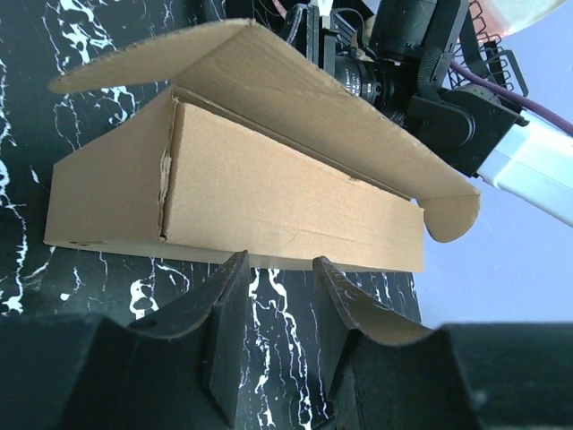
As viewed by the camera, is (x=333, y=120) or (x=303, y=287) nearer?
(x=333, y=120)

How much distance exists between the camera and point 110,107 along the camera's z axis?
0.323 m

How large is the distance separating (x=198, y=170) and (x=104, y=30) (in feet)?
0.933

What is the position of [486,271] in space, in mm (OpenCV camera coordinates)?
(390, 105, 680)

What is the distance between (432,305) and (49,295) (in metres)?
0.703

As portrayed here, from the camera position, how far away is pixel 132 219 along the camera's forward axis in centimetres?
15.4

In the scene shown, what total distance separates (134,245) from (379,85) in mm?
237

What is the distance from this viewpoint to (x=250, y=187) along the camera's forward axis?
0.169 m

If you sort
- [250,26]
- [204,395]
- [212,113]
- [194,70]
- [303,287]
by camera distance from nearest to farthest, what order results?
[204,395] < [250,26] < [194,70] < [212,113] < [303,287]

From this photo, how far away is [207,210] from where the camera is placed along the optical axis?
0.497 ft

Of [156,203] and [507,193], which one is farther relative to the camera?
[507,193]

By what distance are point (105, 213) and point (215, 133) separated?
2.92 inches

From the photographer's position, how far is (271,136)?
0.197 metres

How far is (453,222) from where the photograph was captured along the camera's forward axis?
323mm

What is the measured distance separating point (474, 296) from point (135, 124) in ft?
2.363

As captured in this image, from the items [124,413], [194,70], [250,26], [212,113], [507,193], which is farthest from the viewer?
[507,193]

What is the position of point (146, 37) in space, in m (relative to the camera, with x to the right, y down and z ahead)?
(-0.151, -0.194, 0.370)

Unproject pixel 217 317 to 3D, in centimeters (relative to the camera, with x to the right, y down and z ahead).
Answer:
(-1.7, 2.4, 8.4)

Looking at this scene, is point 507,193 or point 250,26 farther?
point 507,193

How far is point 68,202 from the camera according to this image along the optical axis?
8.95 inches

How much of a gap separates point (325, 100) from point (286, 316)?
327 mm

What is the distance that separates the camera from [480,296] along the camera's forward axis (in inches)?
27.06

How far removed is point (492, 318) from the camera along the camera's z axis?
672 mm
